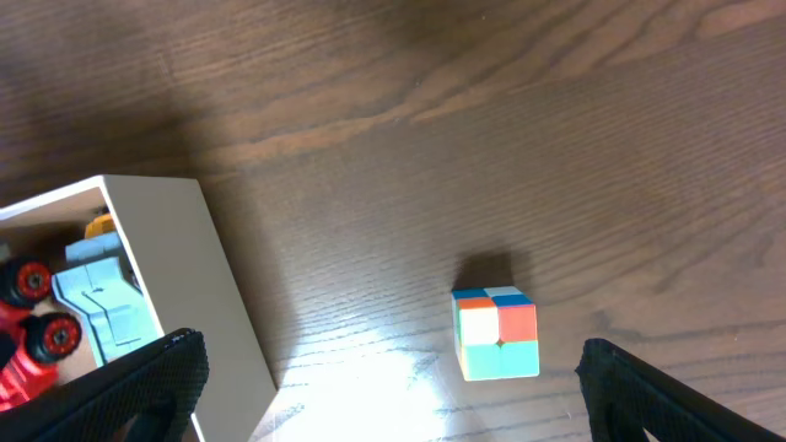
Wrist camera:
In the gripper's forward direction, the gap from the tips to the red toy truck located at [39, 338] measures 136 millimetres.
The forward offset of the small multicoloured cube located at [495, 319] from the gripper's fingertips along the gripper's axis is 140 millimetres.
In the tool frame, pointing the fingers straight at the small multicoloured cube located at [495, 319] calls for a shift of 69 millimetres right and 98 millimetres down.
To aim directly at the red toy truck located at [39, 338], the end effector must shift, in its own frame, down.
